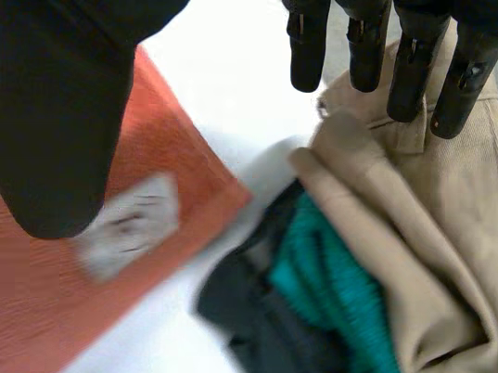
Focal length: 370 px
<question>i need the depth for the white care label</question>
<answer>Seen from the camera, the white care label lies at a depth of 0.199 m.</answer>
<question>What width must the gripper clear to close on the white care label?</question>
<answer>Side to side, the width of the white care label is about 0.034 m.</answer>
